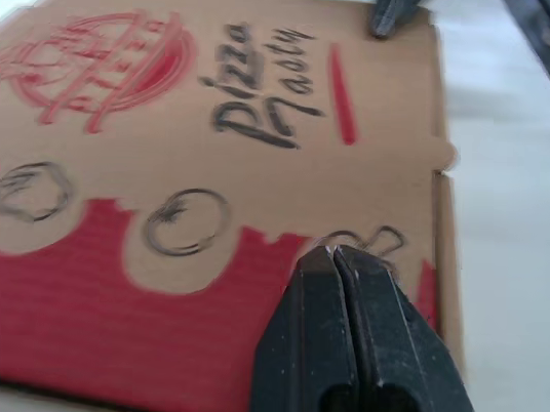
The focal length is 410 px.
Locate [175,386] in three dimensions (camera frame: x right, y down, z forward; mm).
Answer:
(-20, 38, 84)

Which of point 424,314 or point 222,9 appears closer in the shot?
point 424,314

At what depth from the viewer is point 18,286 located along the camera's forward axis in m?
0.099

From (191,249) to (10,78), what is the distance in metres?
0.107

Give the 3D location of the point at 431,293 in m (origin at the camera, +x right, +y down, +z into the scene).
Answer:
(0.039, 0.022, 0.097)

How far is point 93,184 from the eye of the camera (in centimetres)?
12.1

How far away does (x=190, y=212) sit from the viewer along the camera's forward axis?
0.113 meters

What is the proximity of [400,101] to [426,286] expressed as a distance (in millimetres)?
73

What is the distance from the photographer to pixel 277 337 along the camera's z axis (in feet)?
0.213

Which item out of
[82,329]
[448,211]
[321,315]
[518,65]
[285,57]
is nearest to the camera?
[321,315]

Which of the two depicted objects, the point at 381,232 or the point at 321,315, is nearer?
the point at 321,315

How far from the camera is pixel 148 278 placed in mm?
101

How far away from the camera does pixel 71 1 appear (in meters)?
0.191

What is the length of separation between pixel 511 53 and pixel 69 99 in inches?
10.06

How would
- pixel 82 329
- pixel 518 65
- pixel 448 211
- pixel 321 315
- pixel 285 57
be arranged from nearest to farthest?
pixel 321 315 → pixel 82 329 → pixel 448 211 → pixel 285 57 → pixel 518 65

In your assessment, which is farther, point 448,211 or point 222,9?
point 222,9

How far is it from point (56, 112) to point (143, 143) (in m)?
0.036

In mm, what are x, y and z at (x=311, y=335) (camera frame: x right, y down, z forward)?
(6, 20, 61)

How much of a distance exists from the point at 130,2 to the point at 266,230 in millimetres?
142

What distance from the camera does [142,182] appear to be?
0.396ft

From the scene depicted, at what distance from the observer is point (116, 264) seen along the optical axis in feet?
0.339

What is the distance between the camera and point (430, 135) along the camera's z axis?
0.133 metres

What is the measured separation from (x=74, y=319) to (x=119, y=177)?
44 millimetres
